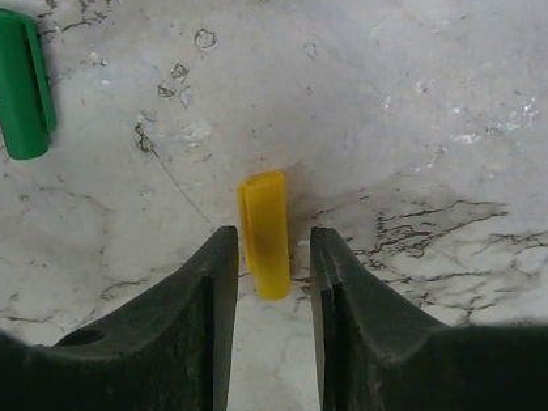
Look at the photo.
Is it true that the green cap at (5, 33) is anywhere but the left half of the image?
No
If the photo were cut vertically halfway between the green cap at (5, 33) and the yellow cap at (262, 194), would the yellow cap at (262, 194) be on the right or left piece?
Right
